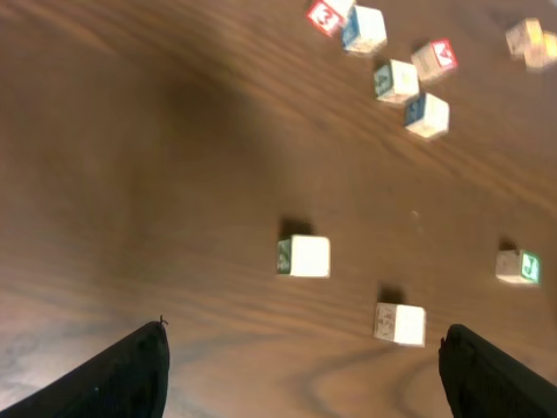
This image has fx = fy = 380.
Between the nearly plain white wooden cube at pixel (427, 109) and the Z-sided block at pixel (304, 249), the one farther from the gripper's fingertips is the nearly plain white wooden cube.
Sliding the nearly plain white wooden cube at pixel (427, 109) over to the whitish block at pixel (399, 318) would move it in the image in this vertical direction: down.
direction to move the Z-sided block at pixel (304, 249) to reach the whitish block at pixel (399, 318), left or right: right
